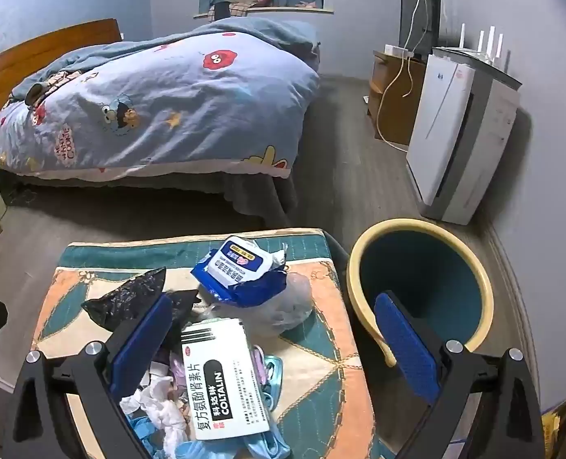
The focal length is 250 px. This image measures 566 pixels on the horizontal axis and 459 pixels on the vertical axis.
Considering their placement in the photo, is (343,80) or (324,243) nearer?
(324,243)

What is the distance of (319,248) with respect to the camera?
401 millimetres

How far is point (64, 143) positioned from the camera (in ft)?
1.912

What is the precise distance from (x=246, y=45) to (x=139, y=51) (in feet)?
1.606

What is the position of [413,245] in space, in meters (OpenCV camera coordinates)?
(0.243, 0.030, 0.425)

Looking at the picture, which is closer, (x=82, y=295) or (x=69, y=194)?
(x=82, y=295)

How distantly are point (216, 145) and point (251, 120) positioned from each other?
8.9cm

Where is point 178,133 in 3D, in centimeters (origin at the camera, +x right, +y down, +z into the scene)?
(-22.6, -20.9, 48.4)

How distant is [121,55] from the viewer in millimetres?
647

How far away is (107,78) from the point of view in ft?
1.664

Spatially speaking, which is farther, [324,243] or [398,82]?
[398,82]

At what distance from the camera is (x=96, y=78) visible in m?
0.529

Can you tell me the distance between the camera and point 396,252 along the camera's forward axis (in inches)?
17.17

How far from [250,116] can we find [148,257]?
303mm

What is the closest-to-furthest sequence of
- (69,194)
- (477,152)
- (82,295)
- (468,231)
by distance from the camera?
(82,295), (477,152), (468,231), (69,194)

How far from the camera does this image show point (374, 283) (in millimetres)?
484

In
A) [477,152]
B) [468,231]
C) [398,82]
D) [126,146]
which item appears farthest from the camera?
[398,82]

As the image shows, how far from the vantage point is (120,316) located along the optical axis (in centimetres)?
24.5

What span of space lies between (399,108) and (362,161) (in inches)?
16.51

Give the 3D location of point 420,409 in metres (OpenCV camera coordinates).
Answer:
(0.308, 0.396, 0.385)

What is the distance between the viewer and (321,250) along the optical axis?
39.8cm

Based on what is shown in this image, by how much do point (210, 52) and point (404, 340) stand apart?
1.989 feet

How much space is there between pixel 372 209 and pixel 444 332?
0.546 meters
